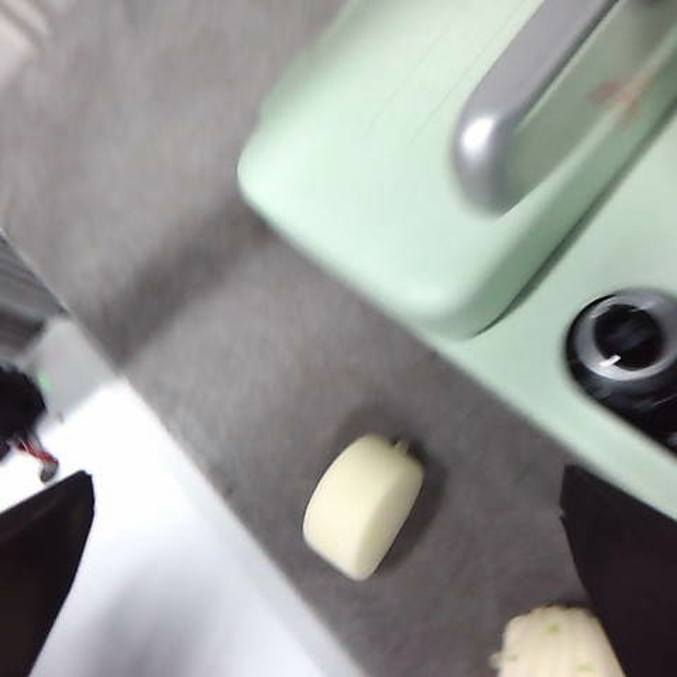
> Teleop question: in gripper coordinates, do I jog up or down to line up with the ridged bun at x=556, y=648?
You'd move down.
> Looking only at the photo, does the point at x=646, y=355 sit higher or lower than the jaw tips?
The point at x=646, y=355 is higher in the photo.
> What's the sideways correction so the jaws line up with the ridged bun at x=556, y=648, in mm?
For the ridged bun at x=556, y=648: 88 mm right.
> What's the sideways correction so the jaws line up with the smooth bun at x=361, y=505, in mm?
For the smooth bun at x=361, y=505: 15 mm right.
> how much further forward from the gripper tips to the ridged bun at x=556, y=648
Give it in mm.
Still 83 mm.
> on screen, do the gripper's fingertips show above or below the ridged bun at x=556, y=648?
In the photo, the gripper's fingertips are above the ridged bun at x=556, y=648.
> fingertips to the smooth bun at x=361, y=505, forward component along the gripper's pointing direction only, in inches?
Around 5.5 in forward.
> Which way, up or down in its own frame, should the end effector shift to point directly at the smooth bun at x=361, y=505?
It's down in the gripper's frame.
